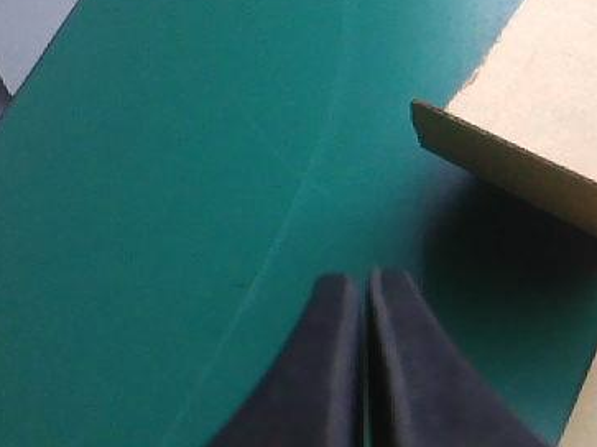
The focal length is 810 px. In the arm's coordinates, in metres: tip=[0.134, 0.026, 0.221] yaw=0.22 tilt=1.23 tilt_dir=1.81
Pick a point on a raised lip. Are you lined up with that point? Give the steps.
Raised lip: pixel (533, 168)
Spot straight below the gripper: below the image
Gap right in the image ≈ 0.060 m
Gap up in the image ≈ 0.153 m
Image right, in the arm's axes = (cos(yaw), sin(yaw)) = (cos(0.22), sin(0.22)) = (0.976, 0.218)
Image up, in the arm's axes = (-sin(yaw), cos(yaw)) = (-0.218, 0.976)
Move = gap right · image right + gap up · image up = 0.060 · (0.976, 0.218) + 0.153 · (-0.218, 0.976) = (0.025, 0.162) m
Goal = tip + move = (0.134, 0.026) + (0.025, 0.162) = (0.159, 0.188) m
Length of the move = √(0.025² + 0.162²) = 0.164 m
Lined up (within 0.02 m)? 0.164 ≥ 0.02, so no
